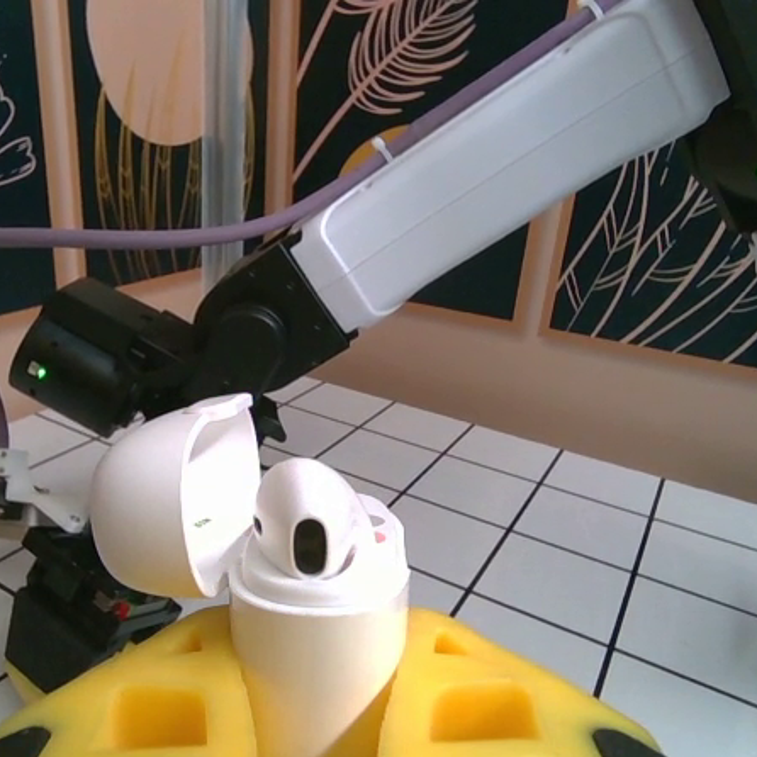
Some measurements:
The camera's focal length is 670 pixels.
Input: If this photo were rotated 90 degrees clockwise, would the seated earbud near (x=306, y=535) be above or below the lid?
Options: above | below
Output: below
Input: To move the lid to the centre of the picture, should it be slid left or right?
Options: right | left
Output: right
